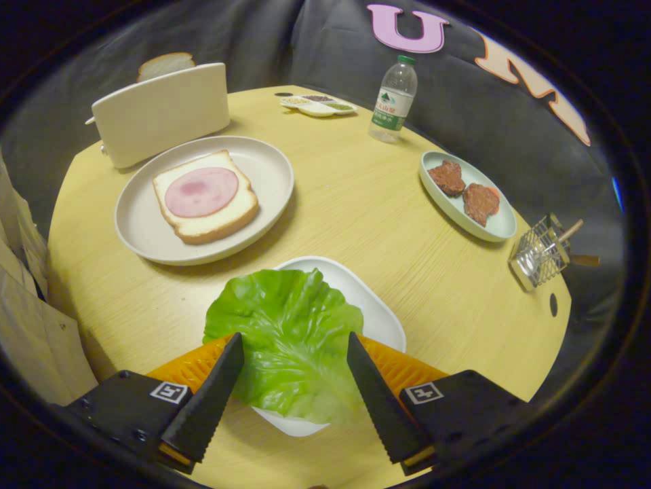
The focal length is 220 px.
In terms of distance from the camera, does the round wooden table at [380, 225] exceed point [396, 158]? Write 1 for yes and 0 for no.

0

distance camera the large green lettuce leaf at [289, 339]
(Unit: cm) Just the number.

13.2

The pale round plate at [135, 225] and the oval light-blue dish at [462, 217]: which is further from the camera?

oval light-blue dish

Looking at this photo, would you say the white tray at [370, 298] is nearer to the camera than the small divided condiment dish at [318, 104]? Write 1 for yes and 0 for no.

1

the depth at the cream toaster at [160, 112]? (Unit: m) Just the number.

0.190

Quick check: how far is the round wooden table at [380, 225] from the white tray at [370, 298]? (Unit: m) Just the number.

0.111

